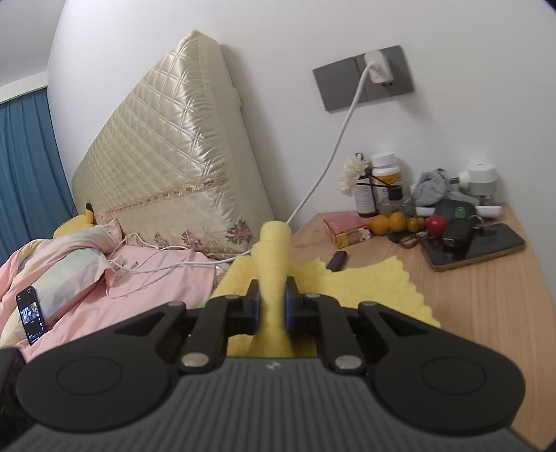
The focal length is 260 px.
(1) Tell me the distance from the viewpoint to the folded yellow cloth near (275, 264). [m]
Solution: Close to 0.138 metres.
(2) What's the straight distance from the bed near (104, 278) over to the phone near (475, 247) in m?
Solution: Around 0.732 metres, point to point.
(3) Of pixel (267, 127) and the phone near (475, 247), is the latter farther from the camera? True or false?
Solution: False.
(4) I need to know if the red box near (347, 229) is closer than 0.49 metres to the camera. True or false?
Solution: True.
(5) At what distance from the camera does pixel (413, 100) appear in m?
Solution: It's roughly 0.351 metres from the lens.
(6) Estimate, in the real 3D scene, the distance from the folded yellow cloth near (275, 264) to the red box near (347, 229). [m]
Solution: Close to 0.265 metres.
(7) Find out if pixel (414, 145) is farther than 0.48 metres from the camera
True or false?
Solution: False.
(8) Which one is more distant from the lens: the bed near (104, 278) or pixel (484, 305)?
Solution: The bed near (104, 278), I'd say.
